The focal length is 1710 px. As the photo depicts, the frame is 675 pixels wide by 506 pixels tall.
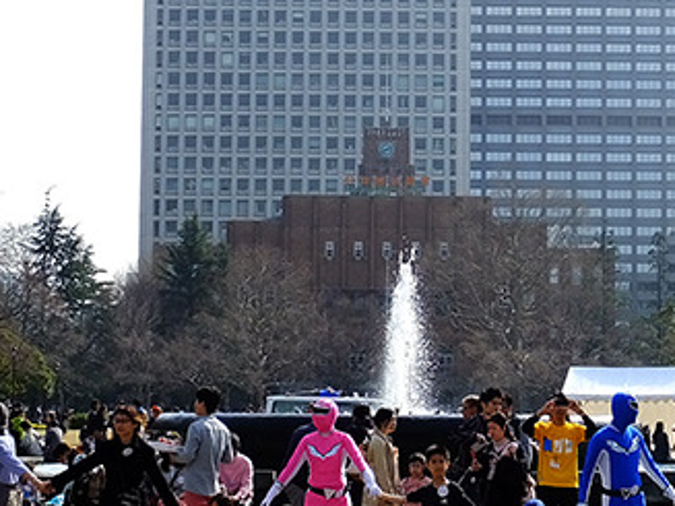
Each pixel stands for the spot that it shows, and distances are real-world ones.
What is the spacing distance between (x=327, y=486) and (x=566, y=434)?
10.5 ft

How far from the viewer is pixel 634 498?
46.8ft

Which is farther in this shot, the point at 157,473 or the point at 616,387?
the point at 616,387

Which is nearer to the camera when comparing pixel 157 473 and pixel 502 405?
pixel 157 473

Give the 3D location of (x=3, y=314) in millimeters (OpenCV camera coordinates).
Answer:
(-15410, 2841, 80423)

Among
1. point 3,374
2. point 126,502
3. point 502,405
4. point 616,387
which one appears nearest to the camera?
point 126,502

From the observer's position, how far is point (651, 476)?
1451 cm

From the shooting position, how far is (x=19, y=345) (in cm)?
7477

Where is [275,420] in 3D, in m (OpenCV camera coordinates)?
(-0.97, 2.63, 27.19)

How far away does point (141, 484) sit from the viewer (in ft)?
47.5

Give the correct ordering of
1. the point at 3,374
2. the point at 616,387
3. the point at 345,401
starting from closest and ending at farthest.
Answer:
the point at 345,401, the point at 616,387, the point at 3,374

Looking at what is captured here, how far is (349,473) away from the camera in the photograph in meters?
18.9

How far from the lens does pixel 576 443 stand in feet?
55.0

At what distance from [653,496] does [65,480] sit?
42.5 ft

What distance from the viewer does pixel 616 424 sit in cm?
1433

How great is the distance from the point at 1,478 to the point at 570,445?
5403 millimetres

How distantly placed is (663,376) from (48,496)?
106 feet

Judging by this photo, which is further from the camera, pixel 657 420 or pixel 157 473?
pixel 657 420

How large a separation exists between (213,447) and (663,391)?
29.8 metres

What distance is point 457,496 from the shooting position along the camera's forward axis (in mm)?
14486

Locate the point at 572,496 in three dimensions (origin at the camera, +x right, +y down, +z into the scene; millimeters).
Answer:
(2293, 2374, 16662)

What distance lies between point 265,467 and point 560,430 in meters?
11.7

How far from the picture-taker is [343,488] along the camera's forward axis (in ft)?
48.2
